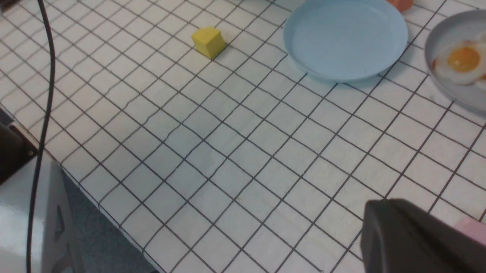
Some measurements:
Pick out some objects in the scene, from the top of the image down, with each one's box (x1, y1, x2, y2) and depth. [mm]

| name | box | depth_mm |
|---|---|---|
| light blue plate | [284, 0, 408, 82] | 554 |
| gray plate | [424, 10, 486, 114] | 529 |
| yellow cube | [192, 27, 226, 59] | 549 |
| fried egg | [432, 40, 486, 85] | 490 |

